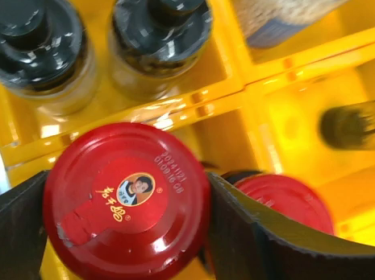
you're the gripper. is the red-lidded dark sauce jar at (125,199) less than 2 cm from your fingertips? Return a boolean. False
